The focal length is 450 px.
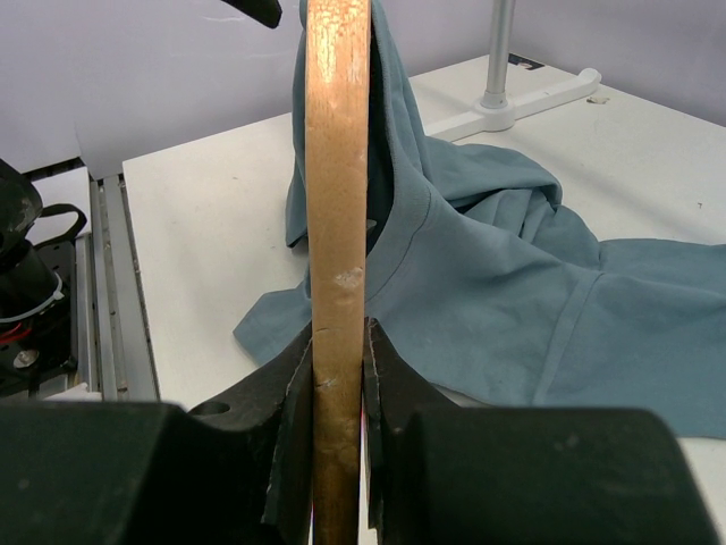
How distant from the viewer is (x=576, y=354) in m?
0.292

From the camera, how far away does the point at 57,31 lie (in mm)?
557

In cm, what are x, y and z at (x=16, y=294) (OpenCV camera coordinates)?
(-30.2, 1.3, 38.2)

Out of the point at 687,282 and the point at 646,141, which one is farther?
the point at 646,141

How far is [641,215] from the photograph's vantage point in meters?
0.440

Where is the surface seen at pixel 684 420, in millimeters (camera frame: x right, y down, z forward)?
(205, 90, 280)

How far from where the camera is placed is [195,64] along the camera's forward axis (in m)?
0.646

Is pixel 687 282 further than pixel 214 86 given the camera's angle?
No

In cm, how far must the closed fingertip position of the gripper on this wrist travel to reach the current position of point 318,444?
5.2

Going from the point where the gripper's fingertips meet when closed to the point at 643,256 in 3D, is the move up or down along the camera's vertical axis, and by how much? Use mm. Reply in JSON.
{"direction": "up", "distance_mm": 36}

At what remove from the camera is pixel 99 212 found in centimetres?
57.6

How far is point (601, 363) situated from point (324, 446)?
263mm

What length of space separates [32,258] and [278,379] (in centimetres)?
40.9

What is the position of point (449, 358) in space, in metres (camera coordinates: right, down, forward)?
(0.061, 0.056, 0.316)

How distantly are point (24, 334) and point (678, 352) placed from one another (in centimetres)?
52.6

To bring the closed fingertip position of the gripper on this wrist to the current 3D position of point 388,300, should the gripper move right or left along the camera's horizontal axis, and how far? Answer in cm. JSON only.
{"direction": "right", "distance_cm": 2.4}

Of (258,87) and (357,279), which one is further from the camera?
(258,87)

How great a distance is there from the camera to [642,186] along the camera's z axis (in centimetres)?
47.5

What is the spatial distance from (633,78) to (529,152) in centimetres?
24.9

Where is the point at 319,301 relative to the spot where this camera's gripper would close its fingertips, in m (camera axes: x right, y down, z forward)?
(-0.003, -0.012, -0.055)

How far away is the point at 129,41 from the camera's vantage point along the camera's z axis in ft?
1.952

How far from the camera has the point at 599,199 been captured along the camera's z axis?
1.529 feet

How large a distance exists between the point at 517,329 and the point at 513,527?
29.9 cm

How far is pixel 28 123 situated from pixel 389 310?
60.0 cm

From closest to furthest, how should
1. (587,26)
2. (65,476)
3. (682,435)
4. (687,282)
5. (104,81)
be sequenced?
(65,476), (682,435), (687,282), (104,81), (587,26)

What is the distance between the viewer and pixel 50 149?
2.055 feet

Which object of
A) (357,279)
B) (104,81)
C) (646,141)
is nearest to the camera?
(357,279)
